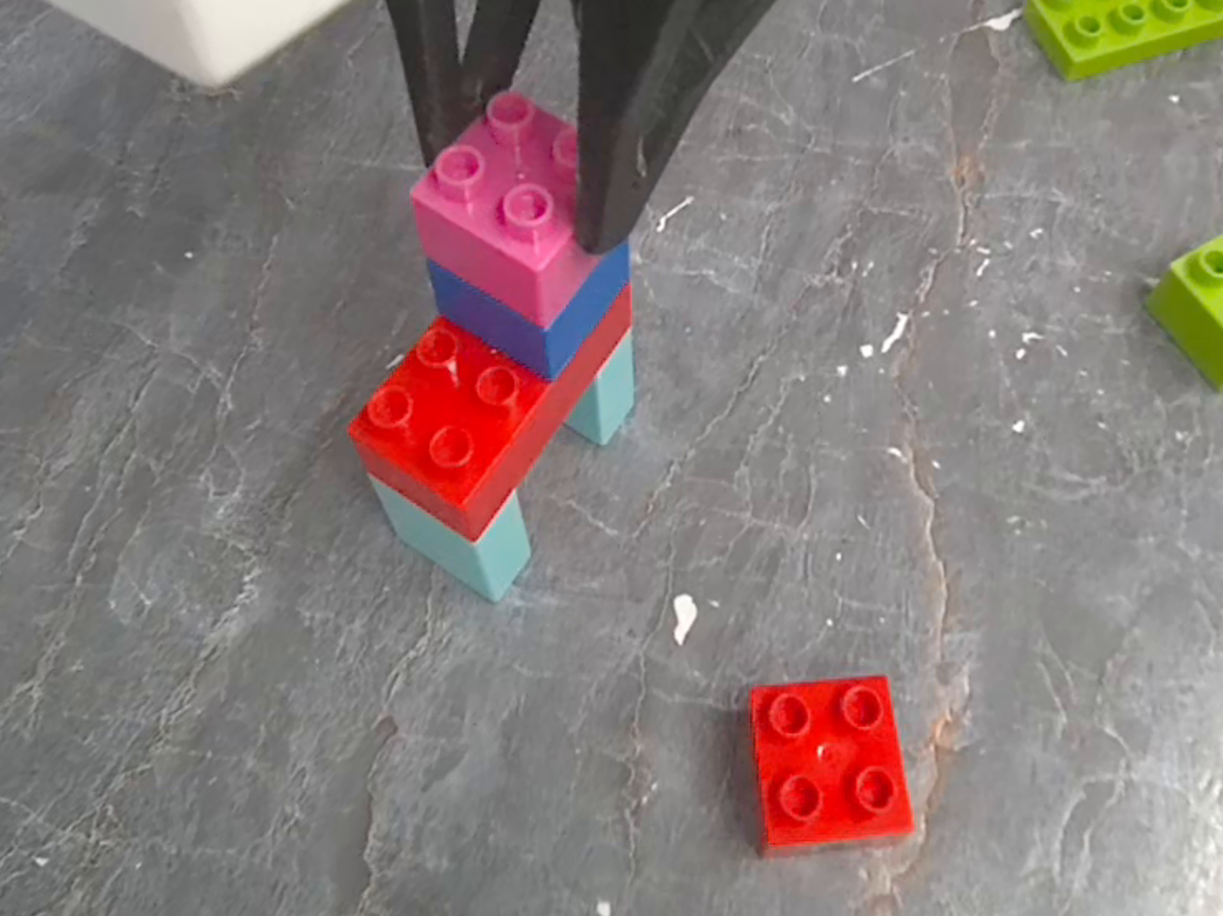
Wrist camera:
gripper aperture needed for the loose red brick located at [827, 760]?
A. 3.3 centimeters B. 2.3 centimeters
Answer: A
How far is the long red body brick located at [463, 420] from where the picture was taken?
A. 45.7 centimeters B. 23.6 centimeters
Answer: B
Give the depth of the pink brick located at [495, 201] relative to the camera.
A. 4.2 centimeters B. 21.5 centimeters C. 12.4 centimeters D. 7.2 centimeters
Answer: B
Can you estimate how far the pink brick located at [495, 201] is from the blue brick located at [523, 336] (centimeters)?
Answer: 2.8 centimeters.
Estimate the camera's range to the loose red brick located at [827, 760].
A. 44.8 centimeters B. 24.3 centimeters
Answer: B
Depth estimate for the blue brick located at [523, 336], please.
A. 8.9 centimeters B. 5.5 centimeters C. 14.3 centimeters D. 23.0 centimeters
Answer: D
